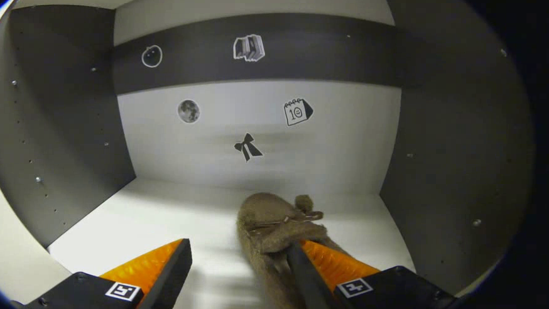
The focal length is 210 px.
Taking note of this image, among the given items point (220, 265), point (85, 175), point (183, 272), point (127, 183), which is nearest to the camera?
point (183, 272)

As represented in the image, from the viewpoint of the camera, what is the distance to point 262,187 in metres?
0.344

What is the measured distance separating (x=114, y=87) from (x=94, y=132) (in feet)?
0.365

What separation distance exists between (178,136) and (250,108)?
0.139 m

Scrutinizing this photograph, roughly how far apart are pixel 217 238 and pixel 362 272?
0.635 ft

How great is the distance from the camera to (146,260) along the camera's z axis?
0.297 feet

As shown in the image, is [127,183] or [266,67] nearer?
[266,67]

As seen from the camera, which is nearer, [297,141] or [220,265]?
[220,265]

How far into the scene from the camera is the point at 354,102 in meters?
0.272

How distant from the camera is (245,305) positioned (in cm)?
13.8

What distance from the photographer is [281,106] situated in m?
0.284

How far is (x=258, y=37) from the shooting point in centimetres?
24.3

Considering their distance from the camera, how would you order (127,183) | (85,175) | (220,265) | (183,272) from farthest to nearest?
(127,183) → (85,175) → (220,265) → (183,272)

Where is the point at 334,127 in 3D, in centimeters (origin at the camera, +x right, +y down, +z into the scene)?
(9.2, -4.5, 29.1)

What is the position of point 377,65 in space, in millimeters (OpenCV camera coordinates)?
(164, -149, 245)

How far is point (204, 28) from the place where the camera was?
9.31 inches

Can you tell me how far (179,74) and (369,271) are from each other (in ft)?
1.149

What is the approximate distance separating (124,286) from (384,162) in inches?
14.34

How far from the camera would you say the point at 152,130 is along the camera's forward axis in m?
0.312

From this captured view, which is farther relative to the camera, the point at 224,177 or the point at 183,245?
the point at 224,177

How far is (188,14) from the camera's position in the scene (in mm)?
224

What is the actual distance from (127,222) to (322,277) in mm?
286

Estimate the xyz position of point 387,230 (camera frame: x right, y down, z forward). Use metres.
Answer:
(0.171, 0.121, 0.240)
